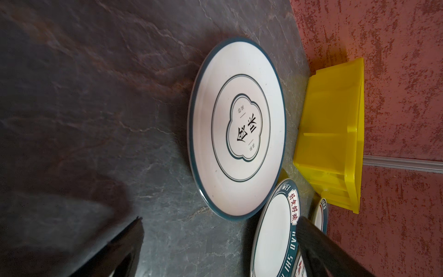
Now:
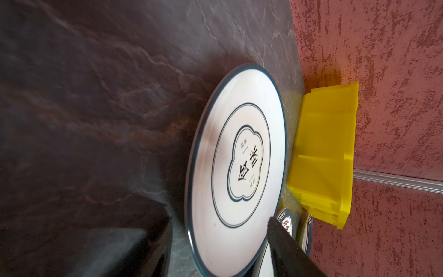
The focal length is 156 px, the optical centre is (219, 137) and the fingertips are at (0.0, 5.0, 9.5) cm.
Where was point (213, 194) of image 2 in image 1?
[213, 146]
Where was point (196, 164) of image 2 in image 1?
[194, 114]
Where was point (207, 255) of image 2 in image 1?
[210, 190]
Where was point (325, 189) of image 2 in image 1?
[330, 163]
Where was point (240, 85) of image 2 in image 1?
[232, 56]
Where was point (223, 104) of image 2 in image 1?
[217, 71]
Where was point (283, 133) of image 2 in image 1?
[282, 107]
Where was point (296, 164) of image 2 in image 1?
[302, 142]
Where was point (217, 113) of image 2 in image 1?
[212, 77]
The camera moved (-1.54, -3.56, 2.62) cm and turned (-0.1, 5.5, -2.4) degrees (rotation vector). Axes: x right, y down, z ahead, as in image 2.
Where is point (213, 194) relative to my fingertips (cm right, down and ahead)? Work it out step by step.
Same point in image 1: (213, 146)
Lens distortion: small
Without the rotation = (213, 146) rotated by (0.1, -5.5, 2.4) degrees = (198, 145)
Disparity in y = 145 − 194 = -49 px
Pixels from centre = 145 − 137 = 8 px
Depth = (focal length × move down − pixels from centre × move ahead) ÷ disparity = (156 × (-3.56) − 8 × 2.62) ÷ (-49) = (-555.36 − 20.96) ÷ (-49) = -576.32 ÷ (-49) = 11.8 cm
Right of the camera ≈ -0.5 cm
Down from the camera ≈ 4.1 cm
Offset = (right, down, depth) − fingertips = (-0.5, 4.1, 11.8) − (0.0, 5.0, 9.5) = (-0.5, -0.9, 2.3) cm
If I closed now, would that point be between the fingertips? no
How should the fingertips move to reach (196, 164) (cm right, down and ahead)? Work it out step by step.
Same point in image 1: (194, 114)
Lens distortion: small
Without the rotation = (194, 114) rotated by (0.1, -5.5, 2.4) degrees = (179, 112)
Disparity in y = 112 − 164 = -52 px
Pixels from centre = 112 − 137 = -25 px
Depth = (focal length × move down − pixels from centre × move ahead) ÷ disparity = (156 × (-3.56) − (-25) × 2.62) ÷ (-52) = (-555.36 − (-65.5)) ÷ (-52) = -489.86 ÷ (-52) = 9.4 cm
Right of the camera = (x − centre x) × depth ÷ focal length = (196 − 219) × 9.4 ÷ 156 = -1.4 cm
Down from the camera = (y − centre y) × depth ÷ focal length = (164 − 137) × 9.4 ÷ 156 = 1.6 cm
Offset = (right, down, depth) − fingertips = (-1.4, 1.6, 9.4) − (0.0, 5.0, 9.5) = (-1.4, -3.4, -0.1) cm
If I closed now, would that point be between the fingertips? no
